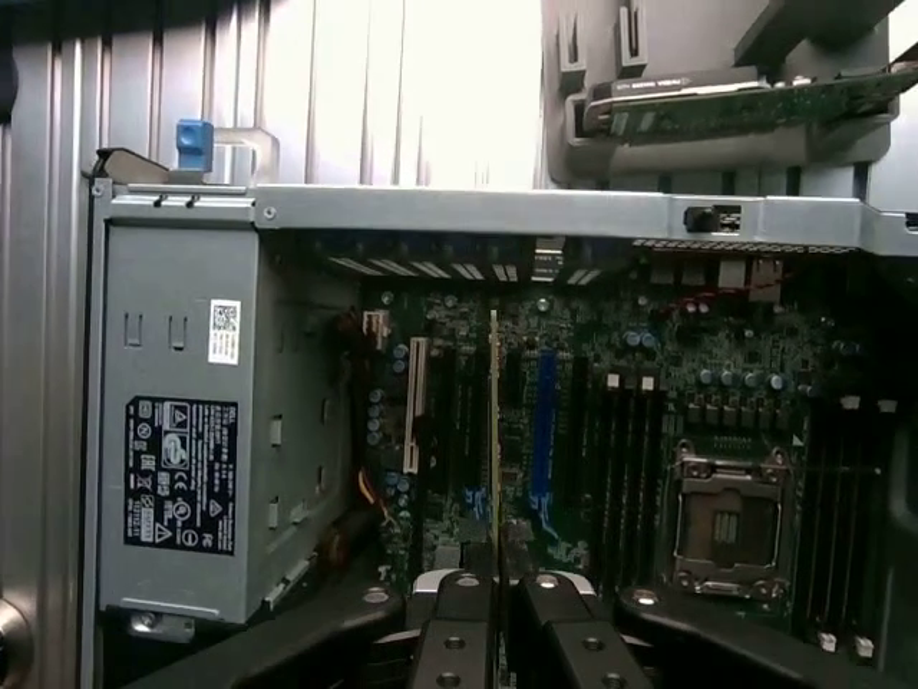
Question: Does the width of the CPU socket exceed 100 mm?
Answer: no

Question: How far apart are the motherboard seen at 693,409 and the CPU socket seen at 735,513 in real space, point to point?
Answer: 69 mm

